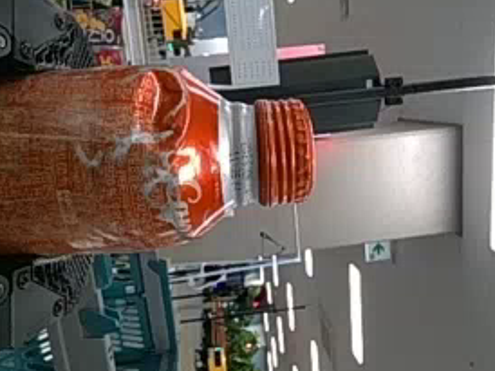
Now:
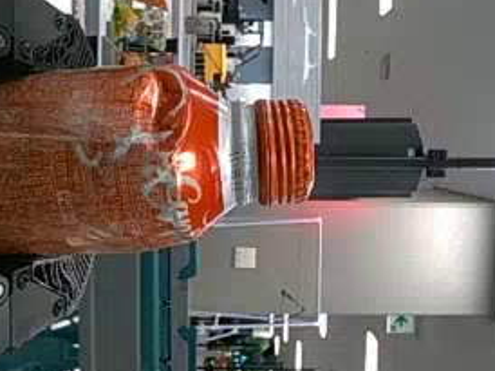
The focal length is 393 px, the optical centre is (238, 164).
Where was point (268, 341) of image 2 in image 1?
[260, 287]
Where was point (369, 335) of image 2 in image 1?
[351, 267]
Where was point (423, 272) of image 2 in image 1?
[393, 199]
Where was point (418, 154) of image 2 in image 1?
[376, 84]
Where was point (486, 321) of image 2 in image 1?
[453, 237]
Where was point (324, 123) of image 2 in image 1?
[282, 65]
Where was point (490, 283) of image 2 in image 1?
[455, 202]
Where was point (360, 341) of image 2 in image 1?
[344, 273]
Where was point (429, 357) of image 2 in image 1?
[405, 278]
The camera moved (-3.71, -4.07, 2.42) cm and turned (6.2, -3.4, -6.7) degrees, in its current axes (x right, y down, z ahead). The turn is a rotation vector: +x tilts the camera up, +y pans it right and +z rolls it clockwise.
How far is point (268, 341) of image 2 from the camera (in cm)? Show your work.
Match in image 1: (260, 287)
Lens distortion: small
Corrected for the turn = (260, 287) rotated by (-6.2, 3.4, 6.7) degrees = (267, 339)
Shift in y = 339 - 341 = -2 px, too small to triangulate
Depth by eye ≈ 657.1 cm
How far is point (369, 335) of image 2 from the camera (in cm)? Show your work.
Match in image 1: (351, 267)
Lens distortion: small
Corrected for the turn = (351, 267) rotated by (-6.2, 3.4, 6.7) degrees = (365, 331)
Shift in x = 365 - 369 = -4 px, too small to triangulate
Depth by eye ≈ 438.3 cm
